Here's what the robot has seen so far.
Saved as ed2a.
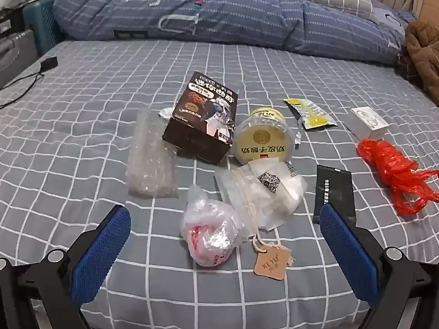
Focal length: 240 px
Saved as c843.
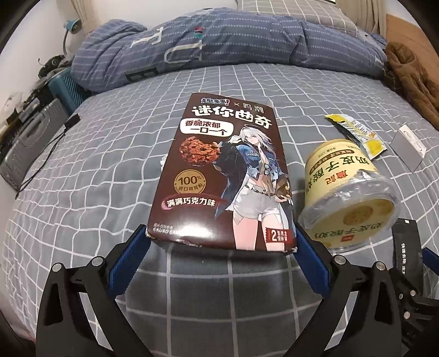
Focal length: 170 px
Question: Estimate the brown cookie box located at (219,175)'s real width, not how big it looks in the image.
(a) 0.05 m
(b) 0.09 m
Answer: b

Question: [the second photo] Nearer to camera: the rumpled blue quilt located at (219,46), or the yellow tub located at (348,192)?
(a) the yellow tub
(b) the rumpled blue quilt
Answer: a

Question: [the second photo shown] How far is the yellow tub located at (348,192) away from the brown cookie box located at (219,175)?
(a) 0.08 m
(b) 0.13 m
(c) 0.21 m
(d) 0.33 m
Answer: a

